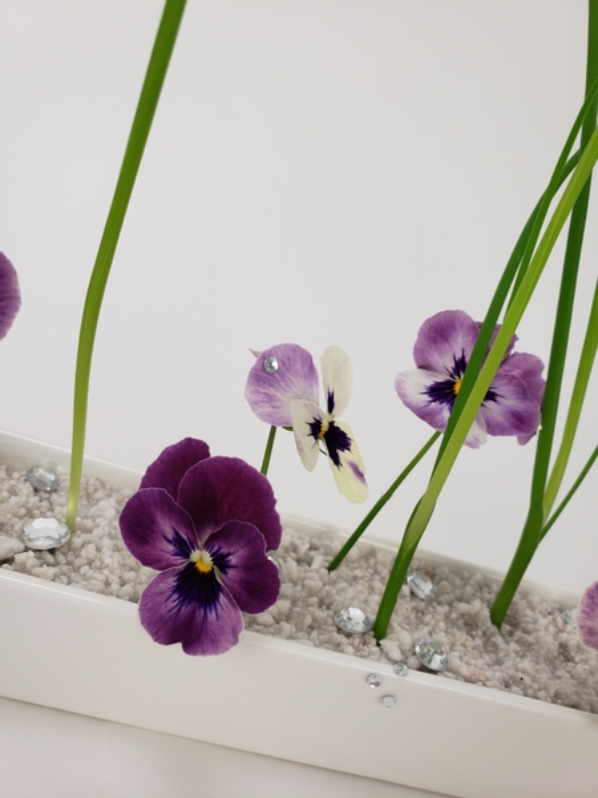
Does the purple petal at pixel (190,612) fit in 45 millimeters of space side to side? Yes or no? -> Yes.
Quick question, how long is the purple pansy flower at pixel (203,547)? -> Around 41 millimeters.
Estimate how far from the lens the purple pansy flower at pixel (203,547) is. -> Around 240 millimeters.
Measure how far the white pansy petal at pixel (346,462) and the scattered crystal bead at pixel (44,533) are from each other. -> Around 65 millimeters.
